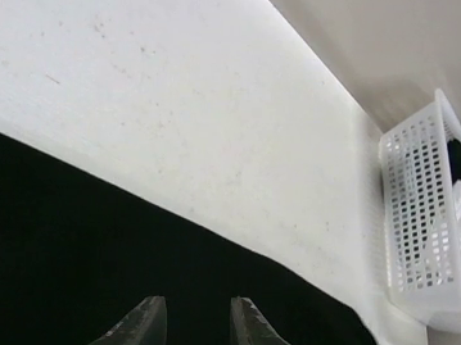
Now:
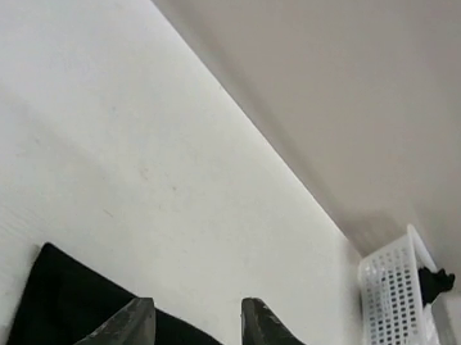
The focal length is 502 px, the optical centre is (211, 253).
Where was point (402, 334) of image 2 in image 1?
[428, 214]
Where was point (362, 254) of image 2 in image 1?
[383, 128]
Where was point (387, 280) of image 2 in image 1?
[411, 155]
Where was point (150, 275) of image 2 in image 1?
[115, 153]
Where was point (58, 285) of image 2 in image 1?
out of view
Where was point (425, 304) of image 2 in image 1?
[455, 181]
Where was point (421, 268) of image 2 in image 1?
[451, 141]
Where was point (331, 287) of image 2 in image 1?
[347, 167]
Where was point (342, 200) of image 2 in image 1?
[358, 66]
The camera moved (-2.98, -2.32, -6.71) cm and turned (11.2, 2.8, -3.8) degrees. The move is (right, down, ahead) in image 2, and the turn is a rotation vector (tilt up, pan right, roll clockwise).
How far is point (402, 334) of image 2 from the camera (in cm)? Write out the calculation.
In image 1: (428, 214)
Lens distortion: small
Corrected for the turn = (428, 214) rotated by (-11.2, -2.8, 3.8) degrees = (400, 326)
Parallax in y = 326 − 334 = -8 px, too small to triangulate
Estimated depth ≈ 75.6 cm
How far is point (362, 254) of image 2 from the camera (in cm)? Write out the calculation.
In image 1: (383, 128)
Lens distortion: small
Corrected for the turn = (383, 128) rotated by (-11.2, -2.8, 3.8) degrees = (356, 240)
Parallax in y = 240 − 254 = -14 px
Pixels from centre = 240 − 253 = -13 px
Depth = (focal length × move down − pixels from centre × move ahead) ÷ parallax = (502 × (-2.32) − (-13) × (-6.71)) ÷ (-14) = (-1164.64 − 87.23) ÷ (-14) = -1251.87 ÷ (-14) = 89.4 cm
